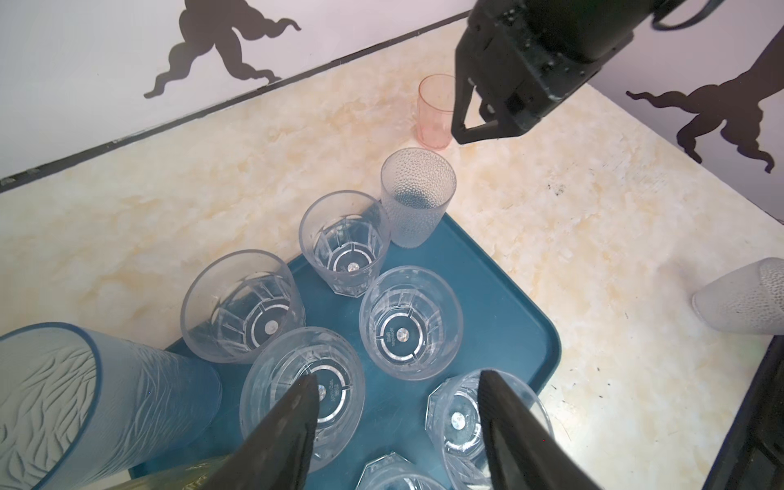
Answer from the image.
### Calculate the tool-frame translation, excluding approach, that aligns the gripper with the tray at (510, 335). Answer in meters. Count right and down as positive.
[+0.132, +0.149]

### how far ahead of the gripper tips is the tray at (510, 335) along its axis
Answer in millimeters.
166

